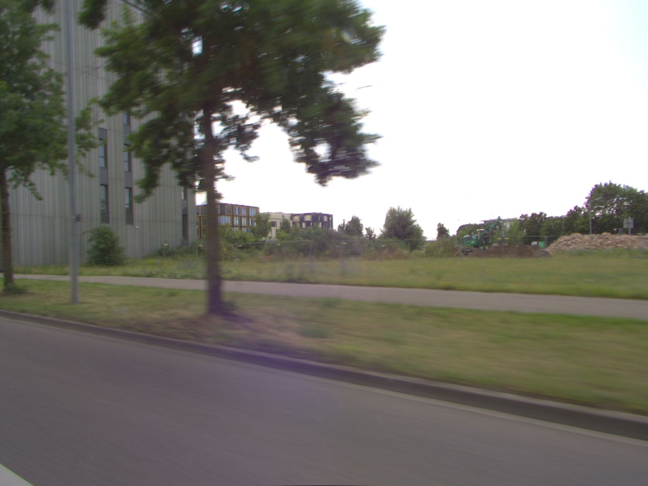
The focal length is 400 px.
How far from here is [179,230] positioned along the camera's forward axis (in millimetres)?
42353

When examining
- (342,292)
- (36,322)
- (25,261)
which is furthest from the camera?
(25,261)

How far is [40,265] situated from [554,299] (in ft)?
106

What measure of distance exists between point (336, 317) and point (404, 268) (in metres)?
16.3

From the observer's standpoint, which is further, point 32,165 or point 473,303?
point 32,165

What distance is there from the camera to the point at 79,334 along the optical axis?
7.23 m

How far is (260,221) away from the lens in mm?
52390

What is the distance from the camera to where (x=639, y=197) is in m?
75.8

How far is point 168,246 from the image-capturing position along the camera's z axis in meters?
40.9

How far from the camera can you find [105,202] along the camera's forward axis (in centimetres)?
3796

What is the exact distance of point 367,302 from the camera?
32.3ft

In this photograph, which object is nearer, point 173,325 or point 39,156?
point 173,325

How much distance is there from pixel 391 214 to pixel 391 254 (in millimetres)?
39466

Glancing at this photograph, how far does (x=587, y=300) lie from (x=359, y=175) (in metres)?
7.13

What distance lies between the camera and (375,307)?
9.31 metres

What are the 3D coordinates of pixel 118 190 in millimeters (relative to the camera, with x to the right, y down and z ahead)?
(-18988, -4664, 36672)

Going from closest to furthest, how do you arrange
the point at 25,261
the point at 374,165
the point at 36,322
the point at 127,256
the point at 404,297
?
the point at 374,165
the point at 36,322
the point at 404,297
the point at 25,261
the point at 127,256

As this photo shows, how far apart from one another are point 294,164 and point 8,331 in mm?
6365

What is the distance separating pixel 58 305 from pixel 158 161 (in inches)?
170

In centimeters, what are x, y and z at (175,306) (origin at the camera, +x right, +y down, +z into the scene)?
(-368, 152, 983)

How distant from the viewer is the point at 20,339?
683cm

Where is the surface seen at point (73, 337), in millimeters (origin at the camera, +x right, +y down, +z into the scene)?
(-4513, 1626, 7099)

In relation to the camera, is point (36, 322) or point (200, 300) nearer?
point (36, 322)
